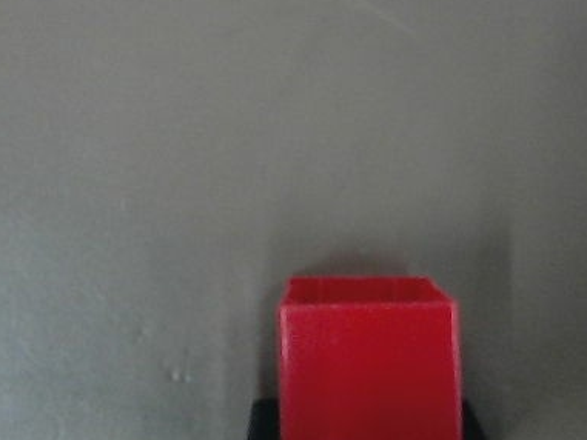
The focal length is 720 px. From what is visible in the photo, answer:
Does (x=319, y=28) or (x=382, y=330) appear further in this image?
(x=319, y=28)

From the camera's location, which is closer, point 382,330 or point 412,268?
point 382,330

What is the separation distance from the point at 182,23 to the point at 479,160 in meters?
0.072

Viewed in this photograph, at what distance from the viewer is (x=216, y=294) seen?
0.158 metres

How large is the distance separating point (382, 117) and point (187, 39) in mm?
46

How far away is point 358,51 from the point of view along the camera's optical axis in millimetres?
155

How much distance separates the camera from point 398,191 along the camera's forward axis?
0.158m

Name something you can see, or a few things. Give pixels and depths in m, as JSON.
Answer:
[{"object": "red brick", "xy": [367, 394], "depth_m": 0.126}]

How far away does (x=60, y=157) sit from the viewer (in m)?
0.154

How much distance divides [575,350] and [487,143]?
5.1 cm

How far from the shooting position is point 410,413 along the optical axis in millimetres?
126

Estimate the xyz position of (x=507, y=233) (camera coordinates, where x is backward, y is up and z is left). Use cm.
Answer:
(-16.0, -0.3, -4.8)

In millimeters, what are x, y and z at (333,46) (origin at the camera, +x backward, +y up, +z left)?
(-155, 38, -9)

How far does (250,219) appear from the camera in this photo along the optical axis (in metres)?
0.157

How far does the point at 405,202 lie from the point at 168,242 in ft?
0.173

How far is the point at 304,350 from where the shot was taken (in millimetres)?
126

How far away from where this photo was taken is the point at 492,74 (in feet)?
0.516
